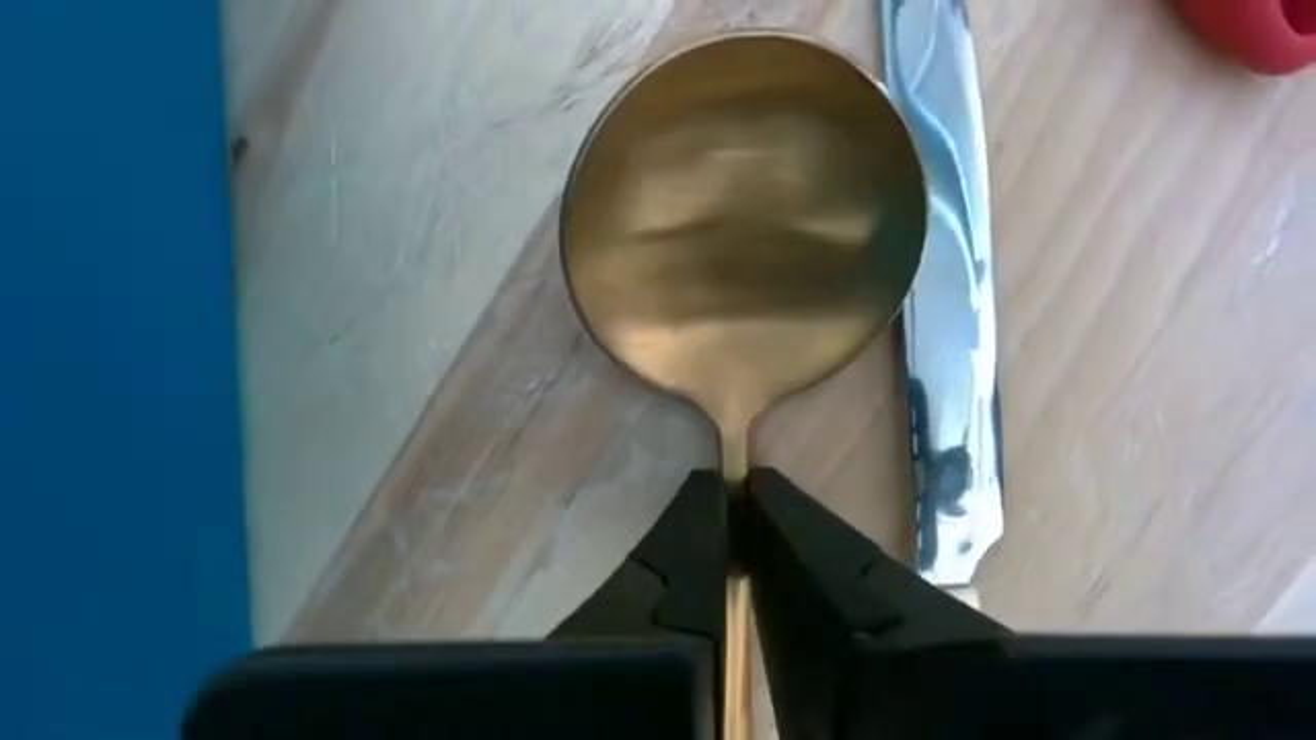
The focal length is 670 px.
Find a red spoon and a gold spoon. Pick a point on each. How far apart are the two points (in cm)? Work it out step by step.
Red spoon: at (1282, 40), depth ≈ 9.3 cm
Gold spoon: at (747, 196), depth ≈ 9.5 cm
Difference across the image ≈ 7.8 cm
Depth difference = 9.5 - 9.3 = 0.2 cm
Total distance = sqrt(difference across the image^2 + depth difference^2) = sqrt(7.8^2 + 0.2^2) = 7.8 cm
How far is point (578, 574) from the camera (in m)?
0.100
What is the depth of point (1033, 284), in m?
0.098
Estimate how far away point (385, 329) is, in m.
0.094
